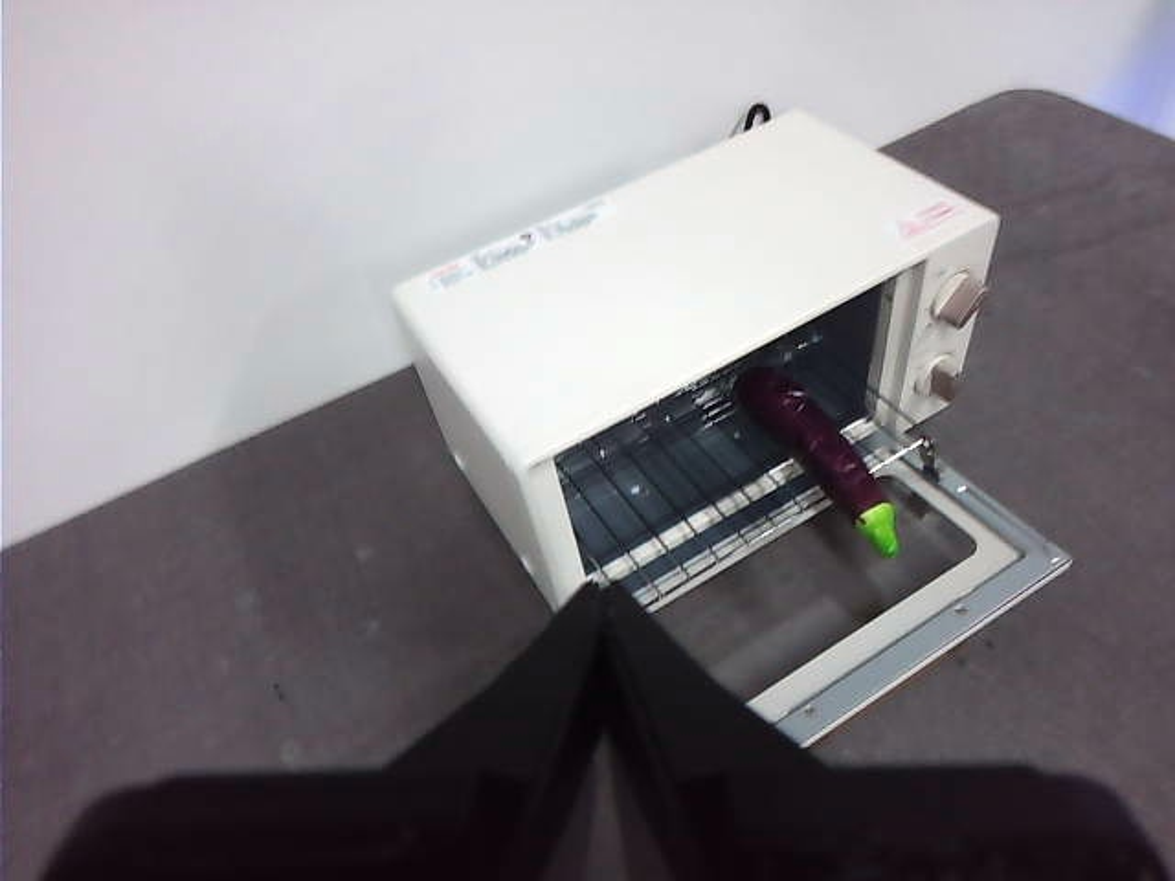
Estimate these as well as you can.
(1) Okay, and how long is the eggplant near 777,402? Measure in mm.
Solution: 153 millimetres
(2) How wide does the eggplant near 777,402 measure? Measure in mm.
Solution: 32 millimetres
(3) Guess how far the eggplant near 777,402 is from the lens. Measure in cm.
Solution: 58.4 centimetres
